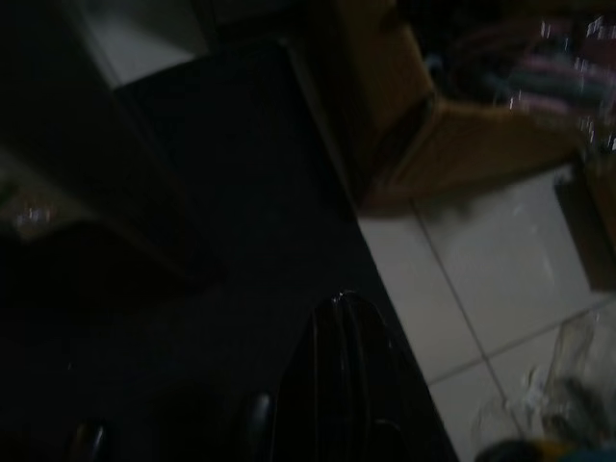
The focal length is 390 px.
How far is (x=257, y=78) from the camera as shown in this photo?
2.747 ft

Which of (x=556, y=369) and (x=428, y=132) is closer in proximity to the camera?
(x=428, y=132)

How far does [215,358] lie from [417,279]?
0.397 metres

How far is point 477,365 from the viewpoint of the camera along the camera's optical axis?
70.8 centimetres

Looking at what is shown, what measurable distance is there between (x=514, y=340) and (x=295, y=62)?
715mm

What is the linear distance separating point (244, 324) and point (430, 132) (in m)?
0.435

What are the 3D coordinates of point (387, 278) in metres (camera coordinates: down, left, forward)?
(0.101, -0.149, 0.743)

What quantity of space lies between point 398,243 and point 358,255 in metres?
0.094

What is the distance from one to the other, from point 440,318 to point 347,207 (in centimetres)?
27.2

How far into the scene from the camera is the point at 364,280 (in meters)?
0.707

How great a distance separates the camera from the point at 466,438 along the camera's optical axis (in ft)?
2.214

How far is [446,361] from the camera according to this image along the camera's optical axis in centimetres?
70.9

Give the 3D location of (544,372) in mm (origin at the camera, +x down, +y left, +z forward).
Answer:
(266, -427, 704)

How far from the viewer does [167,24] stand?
0.859 meters

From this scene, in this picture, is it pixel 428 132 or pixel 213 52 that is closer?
pixel 428 132

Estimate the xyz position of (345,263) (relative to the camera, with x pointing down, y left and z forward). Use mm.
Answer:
(68, -65, 714)

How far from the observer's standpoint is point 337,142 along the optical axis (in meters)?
0.785

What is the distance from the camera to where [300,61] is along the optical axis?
2.778 feet

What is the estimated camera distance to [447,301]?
2.426 feet

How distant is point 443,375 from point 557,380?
205mm
